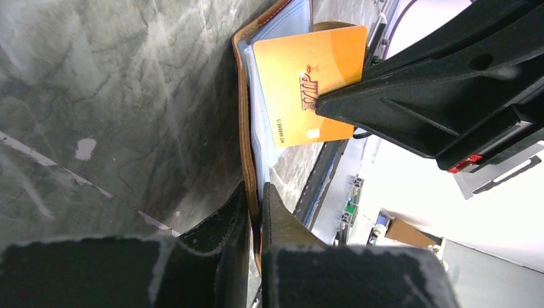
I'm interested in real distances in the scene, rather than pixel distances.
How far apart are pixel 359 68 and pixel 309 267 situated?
13.9cm

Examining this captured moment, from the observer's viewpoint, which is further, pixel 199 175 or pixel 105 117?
pixel 199 175

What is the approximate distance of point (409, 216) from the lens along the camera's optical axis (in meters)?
2.34

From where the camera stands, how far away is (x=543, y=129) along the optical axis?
5.33 inches

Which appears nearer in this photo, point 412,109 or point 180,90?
point 180,90

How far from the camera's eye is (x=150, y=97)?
4.14 inches

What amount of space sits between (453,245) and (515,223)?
2.550ft

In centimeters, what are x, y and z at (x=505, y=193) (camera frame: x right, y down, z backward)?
(126.9, 21.4, -153.7)

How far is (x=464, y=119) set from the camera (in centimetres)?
15.5

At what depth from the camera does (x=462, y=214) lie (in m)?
1.94

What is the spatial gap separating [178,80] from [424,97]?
126 mm

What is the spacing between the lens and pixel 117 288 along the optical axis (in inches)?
1.19

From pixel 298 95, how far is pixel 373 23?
0.35m

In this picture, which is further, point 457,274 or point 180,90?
point 457,274

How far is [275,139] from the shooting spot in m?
0.19

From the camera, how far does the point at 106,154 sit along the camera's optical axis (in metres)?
0.10

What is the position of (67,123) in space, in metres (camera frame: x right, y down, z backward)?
(-0.059, -0.009, -0.081)

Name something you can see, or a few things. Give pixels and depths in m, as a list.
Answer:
- orange-tan credit card [309, 74]: 0.153 m
